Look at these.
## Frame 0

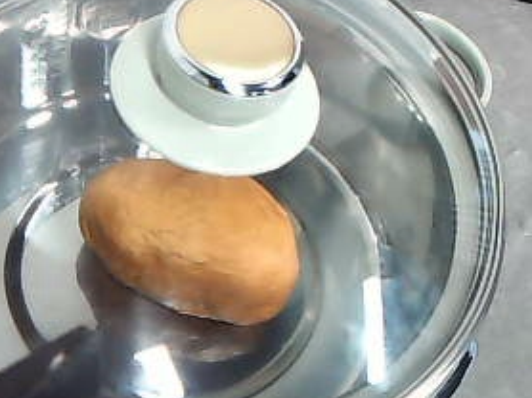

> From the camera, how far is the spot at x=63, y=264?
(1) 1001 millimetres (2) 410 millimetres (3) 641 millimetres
2
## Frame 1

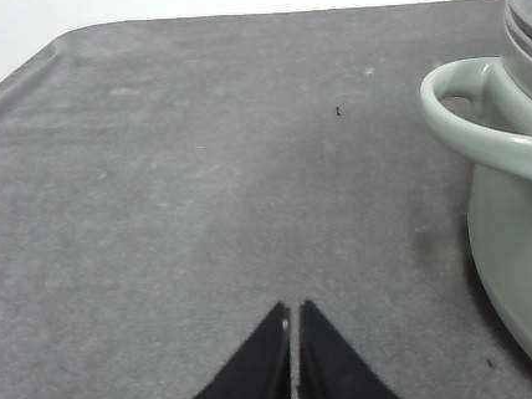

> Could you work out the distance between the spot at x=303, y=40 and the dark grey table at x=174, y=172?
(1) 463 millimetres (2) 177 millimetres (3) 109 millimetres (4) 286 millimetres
4
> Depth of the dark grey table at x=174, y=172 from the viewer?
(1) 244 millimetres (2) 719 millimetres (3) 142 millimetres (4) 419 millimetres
4
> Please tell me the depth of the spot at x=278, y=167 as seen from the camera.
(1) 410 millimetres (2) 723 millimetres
1
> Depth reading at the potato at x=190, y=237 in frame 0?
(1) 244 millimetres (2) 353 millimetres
2
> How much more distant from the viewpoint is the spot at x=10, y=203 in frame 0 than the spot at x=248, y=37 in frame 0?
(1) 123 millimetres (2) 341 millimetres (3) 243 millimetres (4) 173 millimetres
1
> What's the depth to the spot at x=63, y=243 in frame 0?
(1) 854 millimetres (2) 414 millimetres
2
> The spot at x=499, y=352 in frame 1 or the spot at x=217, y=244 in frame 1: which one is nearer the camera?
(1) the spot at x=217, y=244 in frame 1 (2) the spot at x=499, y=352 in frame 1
2
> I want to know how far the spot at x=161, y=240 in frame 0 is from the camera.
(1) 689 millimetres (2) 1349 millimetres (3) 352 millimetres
3
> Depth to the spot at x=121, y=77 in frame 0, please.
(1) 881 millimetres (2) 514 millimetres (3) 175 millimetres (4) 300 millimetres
4
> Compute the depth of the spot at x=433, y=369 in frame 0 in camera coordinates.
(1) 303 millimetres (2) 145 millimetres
1
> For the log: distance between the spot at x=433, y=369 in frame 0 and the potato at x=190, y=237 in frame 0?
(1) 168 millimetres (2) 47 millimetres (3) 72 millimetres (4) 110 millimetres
4
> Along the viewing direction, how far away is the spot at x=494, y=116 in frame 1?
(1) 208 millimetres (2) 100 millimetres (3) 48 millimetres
1
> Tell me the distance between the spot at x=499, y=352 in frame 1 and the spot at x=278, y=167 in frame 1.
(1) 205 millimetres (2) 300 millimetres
1
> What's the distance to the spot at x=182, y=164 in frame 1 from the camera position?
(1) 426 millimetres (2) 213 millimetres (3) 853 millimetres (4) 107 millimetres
1
